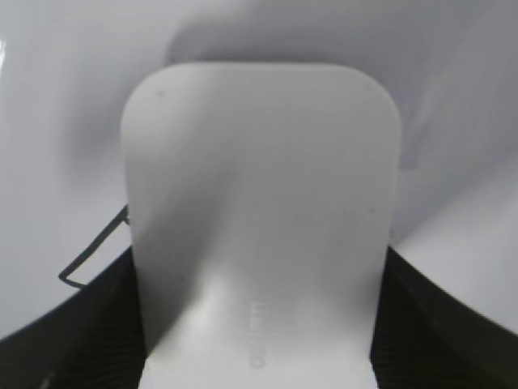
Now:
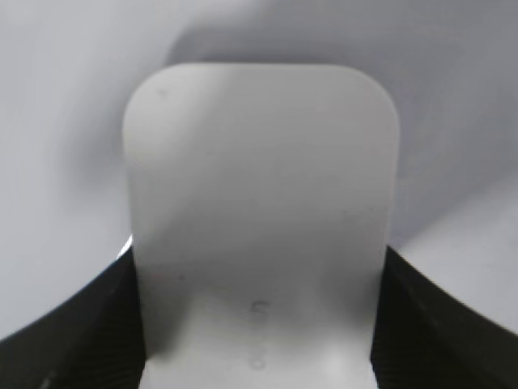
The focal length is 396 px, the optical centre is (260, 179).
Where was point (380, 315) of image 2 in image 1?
on the gripper
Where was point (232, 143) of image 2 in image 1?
out of view
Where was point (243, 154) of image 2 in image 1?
out of view
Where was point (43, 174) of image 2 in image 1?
out of view
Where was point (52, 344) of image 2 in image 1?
on the gripper
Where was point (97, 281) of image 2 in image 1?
on the gripper
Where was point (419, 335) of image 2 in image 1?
on the gripper
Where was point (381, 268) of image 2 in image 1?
on the gripper
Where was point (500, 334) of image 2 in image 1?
on the gripper
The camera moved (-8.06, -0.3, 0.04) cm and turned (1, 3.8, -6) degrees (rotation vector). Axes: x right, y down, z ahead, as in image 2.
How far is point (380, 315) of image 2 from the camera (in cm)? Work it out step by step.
Match in image 1: it moves with the camera, so can't triangulate
Estimated depth: about 9.7 cm
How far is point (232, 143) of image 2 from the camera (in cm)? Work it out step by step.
Match in image 1: out of view, so can't triangulate
Estimated depth: about 9.4 cm
